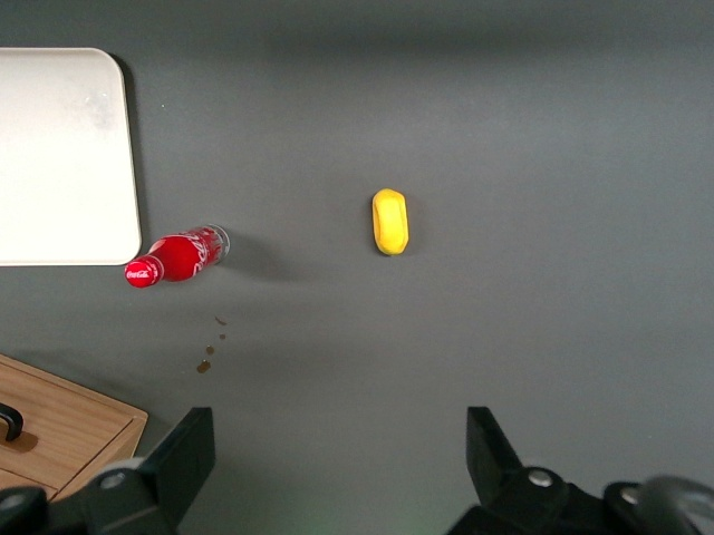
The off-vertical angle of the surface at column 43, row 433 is 1 degree.
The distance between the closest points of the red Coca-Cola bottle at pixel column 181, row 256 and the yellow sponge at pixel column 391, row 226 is 19 centimeters.
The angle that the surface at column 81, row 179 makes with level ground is 0 degrees.
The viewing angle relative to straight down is 11 degrees.
